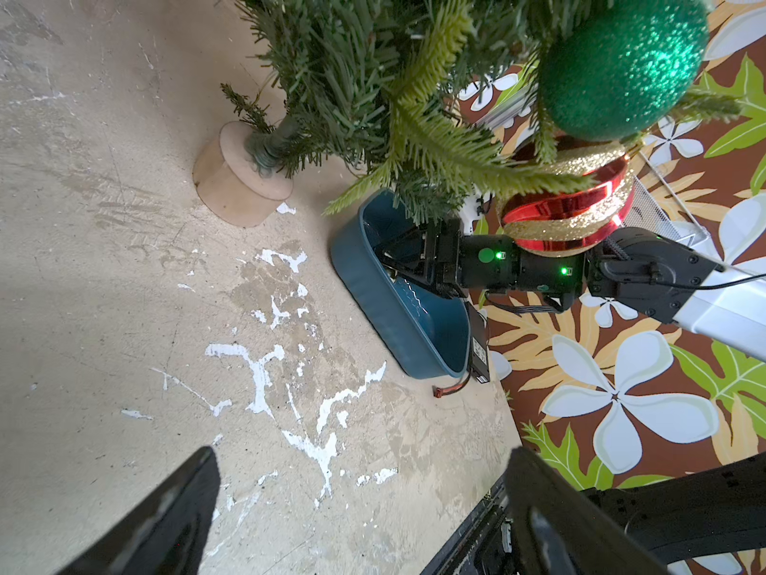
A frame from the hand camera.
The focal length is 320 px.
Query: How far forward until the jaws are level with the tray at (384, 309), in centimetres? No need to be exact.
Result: 27 centimetres along the approach axis.
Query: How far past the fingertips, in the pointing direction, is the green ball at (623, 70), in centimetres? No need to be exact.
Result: The green ball at (623, 70) is 9 centimetres ahead.
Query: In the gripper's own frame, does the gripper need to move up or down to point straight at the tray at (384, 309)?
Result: It's down.
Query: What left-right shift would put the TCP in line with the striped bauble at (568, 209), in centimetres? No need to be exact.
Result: My estimate is 12 centimetres right.
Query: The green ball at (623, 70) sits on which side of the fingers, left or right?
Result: right
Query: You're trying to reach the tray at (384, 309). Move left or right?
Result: Pretty sure it's right.
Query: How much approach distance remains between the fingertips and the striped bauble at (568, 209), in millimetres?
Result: Roughly 119 millimetres.
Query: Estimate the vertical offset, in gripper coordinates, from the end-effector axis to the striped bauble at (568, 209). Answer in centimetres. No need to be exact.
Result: It's 4 centimetres up.
